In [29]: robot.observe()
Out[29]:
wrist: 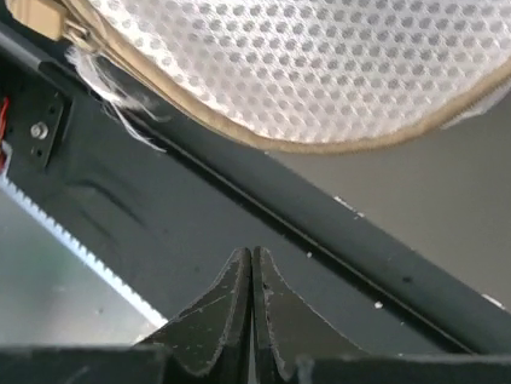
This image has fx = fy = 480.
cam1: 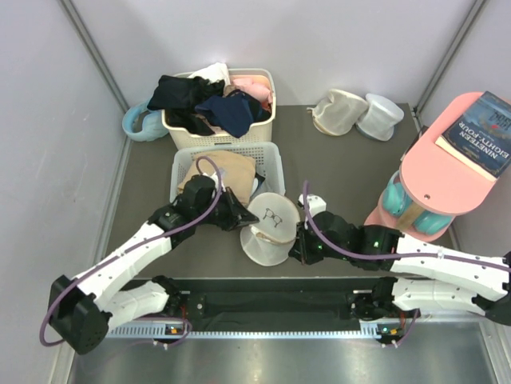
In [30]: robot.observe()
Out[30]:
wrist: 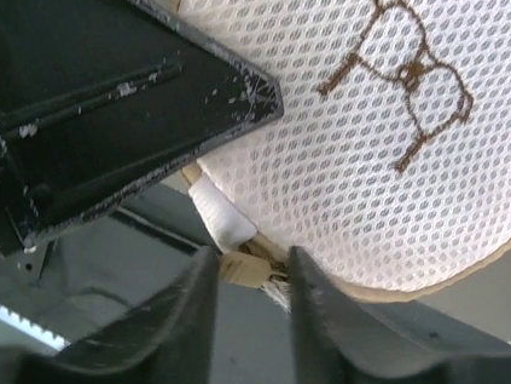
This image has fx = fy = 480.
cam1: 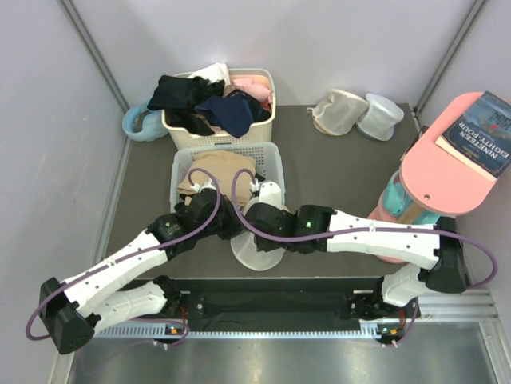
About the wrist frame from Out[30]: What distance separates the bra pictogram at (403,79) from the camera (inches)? 6.0 inches
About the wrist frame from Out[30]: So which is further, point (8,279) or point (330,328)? point (8,279)
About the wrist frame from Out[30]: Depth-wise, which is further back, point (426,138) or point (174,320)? point (426,138)
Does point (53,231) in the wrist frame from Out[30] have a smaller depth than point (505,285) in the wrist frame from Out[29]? yes
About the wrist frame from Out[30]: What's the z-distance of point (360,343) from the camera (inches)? 3.0 inches
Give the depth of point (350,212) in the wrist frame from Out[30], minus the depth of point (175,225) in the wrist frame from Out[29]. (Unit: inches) -7.6 inches
